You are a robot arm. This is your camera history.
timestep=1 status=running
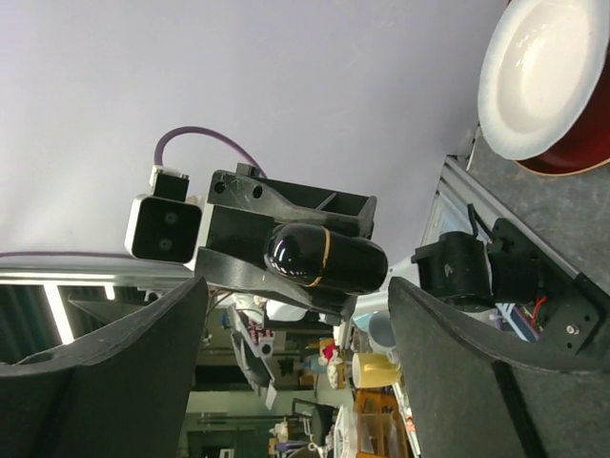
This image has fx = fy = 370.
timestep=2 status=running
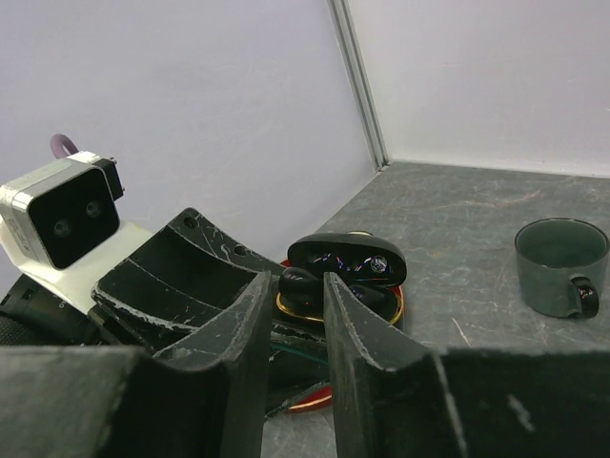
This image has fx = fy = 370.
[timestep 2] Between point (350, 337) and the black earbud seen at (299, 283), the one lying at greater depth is the black earbud seen at (299, 283).
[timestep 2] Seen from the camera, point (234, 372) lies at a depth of 6.5cm.
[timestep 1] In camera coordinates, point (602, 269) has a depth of 37.1cm.
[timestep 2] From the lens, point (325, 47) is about 79.8cm away.
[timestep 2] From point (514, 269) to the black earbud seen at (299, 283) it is 47.1cm.
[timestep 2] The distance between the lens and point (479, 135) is 75.3cm.
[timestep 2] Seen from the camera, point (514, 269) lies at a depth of 52.1cm.
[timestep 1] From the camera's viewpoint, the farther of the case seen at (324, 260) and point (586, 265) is point (586, 265).
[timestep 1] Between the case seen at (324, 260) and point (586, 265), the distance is 39.4cm.
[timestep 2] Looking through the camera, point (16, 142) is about 49.3cm away.
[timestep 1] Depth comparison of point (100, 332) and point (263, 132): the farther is point (263, 132).
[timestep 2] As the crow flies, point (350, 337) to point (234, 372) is 3.0cm.
